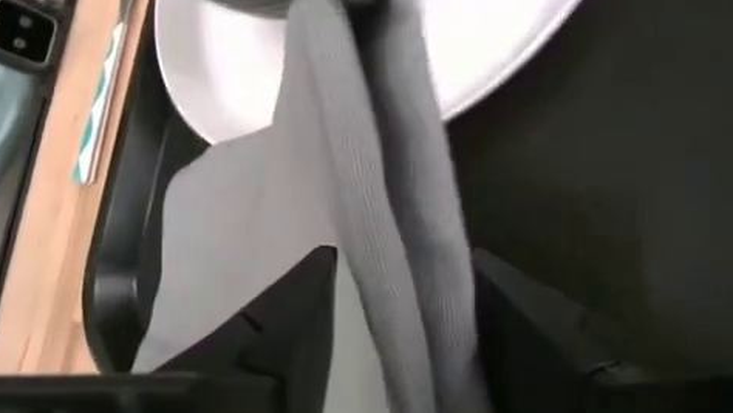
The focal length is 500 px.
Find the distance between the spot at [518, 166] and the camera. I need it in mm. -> Close to 191 millimetres.
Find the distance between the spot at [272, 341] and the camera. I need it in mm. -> Close to 66 millimetres.
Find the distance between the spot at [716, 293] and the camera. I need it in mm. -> Close to 152 millimetres.
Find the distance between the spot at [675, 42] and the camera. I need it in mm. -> Close to 173 millimetres.
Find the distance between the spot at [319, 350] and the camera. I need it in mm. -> Close to 83 millimetres.
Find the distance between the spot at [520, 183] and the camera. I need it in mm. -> Close to 189 millimetres.
